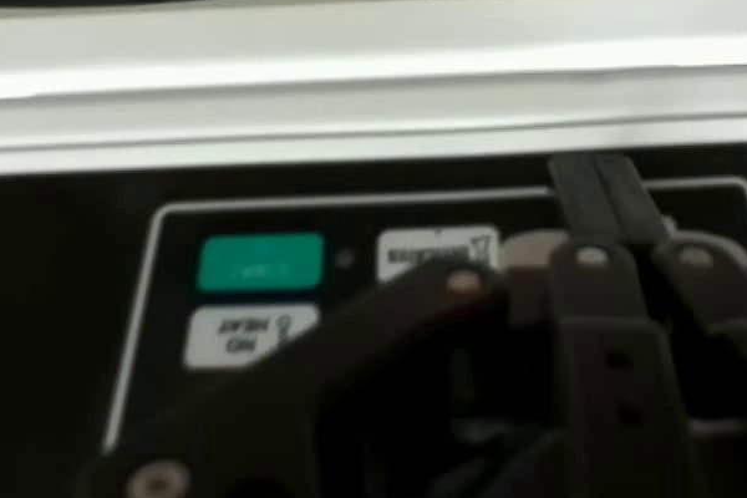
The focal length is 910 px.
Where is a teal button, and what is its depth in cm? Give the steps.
Location: (262, 262)
Opposite edges: (199, 264), (322, 261)
Span in the image = sqrt((322 - 199)^2 + (264 - 261)^2) = 123 px
Physical span ≈ 2.4 cm
Distance from the camera = focal length * physical span / span in the image = 910 * 2.4 / 123 = 17.8 cm
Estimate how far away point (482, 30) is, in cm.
21.4
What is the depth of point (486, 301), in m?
0.117
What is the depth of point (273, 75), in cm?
21.0
